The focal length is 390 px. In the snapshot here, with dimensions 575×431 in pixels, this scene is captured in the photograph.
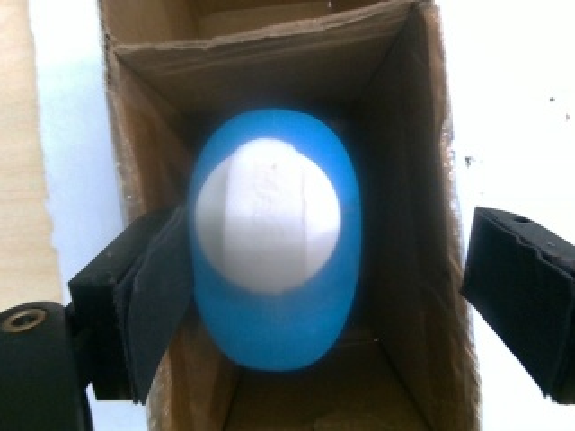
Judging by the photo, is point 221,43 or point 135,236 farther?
point 221,43

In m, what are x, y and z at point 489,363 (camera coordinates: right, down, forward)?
(0.145, 0.106, 0.276)

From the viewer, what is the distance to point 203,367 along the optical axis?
0.489ft

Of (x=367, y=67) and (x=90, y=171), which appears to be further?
(x=90, y=171)

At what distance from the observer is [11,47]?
297 millimetres

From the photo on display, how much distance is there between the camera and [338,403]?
0.604ft

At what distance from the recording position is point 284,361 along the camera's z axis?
0.331ft

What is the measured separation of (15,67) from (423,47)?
0.312m

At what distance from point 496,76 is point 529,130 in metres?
0.045

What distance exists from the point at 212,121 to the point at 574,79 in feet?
0.867

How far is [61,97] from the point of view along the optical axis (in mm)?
289

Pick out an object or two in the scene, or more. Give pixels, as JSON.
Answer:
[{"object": "blue bottle", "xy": [274, 237]}]

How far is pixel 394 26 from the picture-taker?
126 millimetres

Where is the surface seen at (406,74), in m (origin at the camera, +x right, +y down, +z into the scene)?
(0.041, -0.048, 0.133)

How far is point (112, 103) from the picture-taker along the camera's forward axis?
115 mm

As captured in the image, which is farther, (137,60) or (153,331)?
(137,60)

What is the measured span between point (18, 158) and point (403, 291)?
0.966ft

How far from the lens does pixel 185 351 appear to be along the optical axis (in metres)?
0.122
